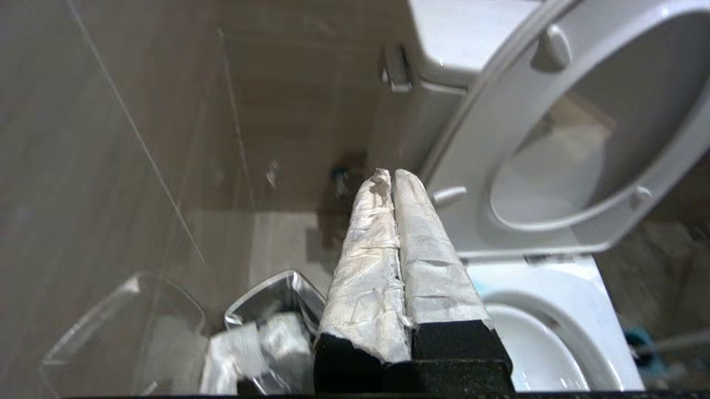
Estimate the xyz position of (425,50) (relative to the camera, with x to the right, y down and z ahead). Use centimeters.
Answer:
(7.6, -17.0, 39.6)

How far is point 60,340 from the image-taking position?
0.715 feet

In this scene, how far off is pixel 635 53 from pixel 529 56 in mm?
129

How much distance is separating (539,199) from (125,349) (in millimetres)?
539

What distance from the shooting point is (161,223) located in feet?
1.25

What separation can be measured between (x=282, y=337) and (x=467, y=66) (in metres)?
0.61

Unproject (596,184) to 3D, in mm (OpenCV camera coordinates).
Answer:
(356, -29, 529)

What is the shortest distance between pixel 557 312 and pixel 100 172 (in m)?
0.67

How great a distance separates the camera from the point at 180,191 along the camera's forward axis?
0.44m

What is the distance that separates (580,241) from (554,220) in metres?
0.11

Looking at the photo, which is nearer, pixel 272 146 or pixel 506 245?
pixel 506 245

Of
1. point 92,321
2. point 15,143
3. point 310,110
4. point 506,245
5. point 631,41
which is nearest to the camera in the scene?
point 15,143

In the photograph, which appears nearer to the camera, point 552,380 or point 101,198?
point 101,198

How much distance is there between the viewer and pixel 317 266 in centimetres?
102.0

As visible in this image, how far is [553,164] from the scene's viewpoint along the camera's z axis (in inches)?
19.83

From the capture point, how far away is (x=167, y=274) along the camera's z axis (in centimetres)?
40.4

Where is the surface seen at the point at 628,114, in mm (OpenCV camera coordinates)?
(342, -112, 449)

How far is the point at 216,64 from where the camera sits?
0.60m

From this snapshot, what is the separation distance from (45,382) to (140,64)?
25.7cm

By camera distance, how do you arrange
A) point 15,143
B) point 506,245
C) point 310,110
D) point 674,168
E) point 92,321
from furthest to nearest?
point 310,110
point 506,245
point 674,168
point 92,321
point 15,143

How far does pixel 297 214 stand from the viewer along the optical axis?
1.09 m

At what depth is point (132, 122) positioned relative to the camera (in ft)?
1.01

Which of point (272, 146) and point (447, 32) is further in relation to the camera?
point (272, 146)
